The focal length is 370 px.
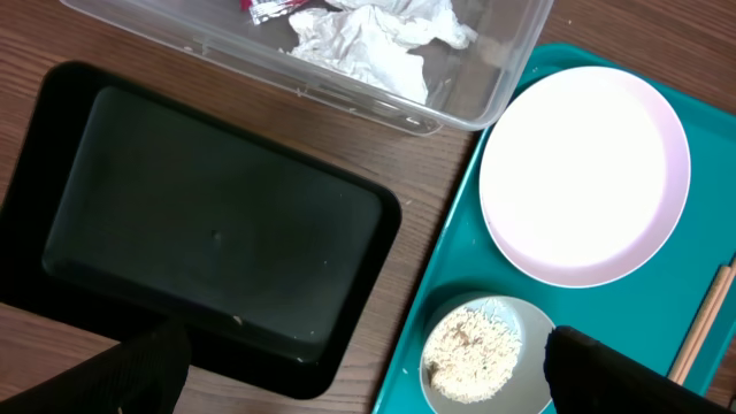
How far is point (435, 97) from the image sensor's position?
0.310 meters

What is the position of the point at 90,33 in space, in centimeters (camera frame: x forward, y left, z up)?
(28.8, 21.8, 13.6)

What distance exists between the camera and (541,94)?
0.308 meters

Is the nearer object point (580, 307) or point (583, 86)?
point (583, 86)

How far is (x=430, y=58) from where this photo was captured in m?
0.307

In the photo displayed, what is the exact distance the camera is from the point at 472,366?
0.330m

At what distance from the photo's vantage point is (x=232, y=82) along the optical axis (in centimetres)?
30.2

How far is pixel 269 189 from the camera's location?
0.314m

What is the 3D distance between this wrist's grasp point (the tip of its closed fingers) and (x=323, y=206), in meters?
0.231

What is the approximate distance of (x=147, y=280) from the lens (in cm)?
31.6

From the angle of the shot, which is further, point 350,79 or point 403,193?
point 403,193

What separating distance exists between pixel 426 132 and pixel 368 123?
50 mm

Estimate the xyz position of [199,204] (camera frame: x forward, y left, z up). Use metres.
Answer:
(0.311, 0.142, 0.003)

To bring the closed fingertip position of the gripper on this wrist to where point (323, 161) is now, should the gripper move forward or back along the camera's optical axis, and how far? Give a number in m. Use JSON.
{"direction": "forward", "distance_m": 0.214}

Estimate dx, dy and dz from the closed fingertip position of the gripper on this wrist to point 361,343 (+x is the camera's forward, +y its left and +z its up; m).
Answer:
(0.246, 0.006, -0.090)

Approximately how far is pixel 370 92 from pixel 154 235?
224mm

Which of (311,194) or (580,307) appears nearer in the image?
(311,194)

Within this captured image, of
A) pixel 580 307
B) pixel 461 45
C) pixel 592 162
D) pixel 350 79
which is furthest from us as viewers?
pixel 580 307

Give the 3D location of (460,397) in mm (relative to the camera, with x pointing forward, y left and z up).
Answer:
(332, -81, -169)

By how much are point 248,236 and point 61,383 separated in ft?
0.861

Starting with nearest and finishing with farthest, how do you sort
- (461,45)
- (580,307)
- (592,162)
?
(461,45), (592,162), (580,307)

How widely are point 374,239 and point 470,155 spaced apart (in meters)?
0.112

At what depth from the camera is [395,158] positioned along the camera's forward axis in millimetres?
322

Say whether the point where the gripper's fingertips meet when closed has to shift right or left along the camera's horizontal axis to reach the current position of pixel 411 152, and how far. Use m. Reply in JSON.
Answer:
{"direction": "right", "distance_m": 0.037}

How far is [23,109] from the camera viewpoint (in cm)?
29.2

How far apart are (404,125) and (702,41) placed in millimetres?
280

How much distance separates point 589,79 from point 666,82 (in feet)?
0.294
